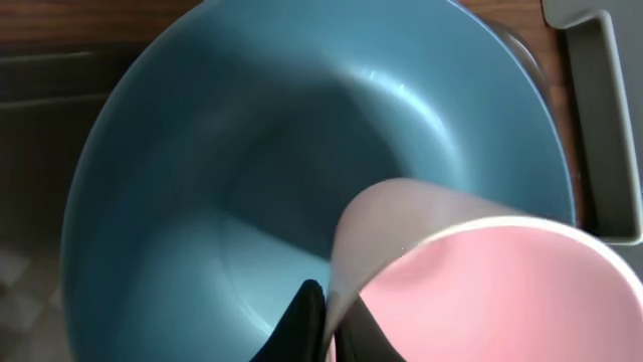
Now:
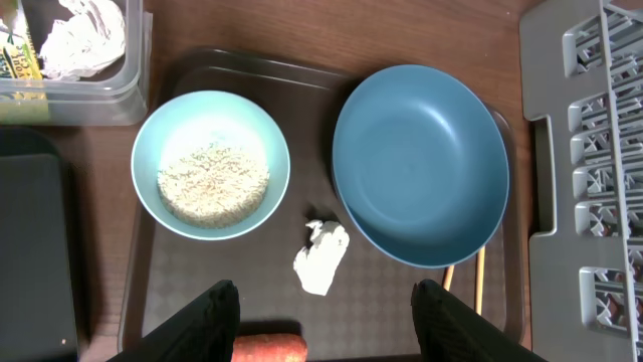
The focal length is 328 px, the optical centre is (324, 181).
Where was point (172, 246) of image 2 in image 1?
out of view
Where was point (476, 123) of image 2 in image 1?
[483, 79]
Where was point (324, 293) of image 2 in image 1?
out of view
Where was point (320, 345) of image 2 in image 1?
out of view
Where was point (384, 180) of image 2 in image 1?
[306, 267]
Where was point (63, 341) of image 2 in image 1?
out of view
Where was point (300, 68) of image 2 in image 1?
out of view
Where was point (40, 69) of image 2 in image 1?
out of view
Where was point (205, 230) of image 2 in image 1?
out of view
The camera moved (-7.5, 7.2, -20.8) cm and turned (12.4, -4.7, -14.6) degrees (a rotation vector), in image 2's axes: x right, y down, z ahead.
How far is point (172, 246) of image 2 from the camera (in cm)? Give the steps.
Same point in image 1: out of view, so can't triangulate
Depth by eye ≈ 28.0 cm
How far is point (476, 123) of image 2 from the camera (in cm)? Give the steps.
Same point in image 1: (483, 79)
Lens distortion: small
Corrected for the turn = (483, 79) rotated by (-12.4, 4.7, 14.6) degrees = (524, 196)
Disparity in y = 196 − 123 = 73 px
Pixels from centre = 196 − 181 = 15 px
Depth = (focal length × move down − pixels from centre × move ahead) / disparity = (328 × 7.2 − 15 × (-20.8)) / 73 = (2361.6 − (-312)) / 73 = 2673.6 / 73 = 36.6 cm
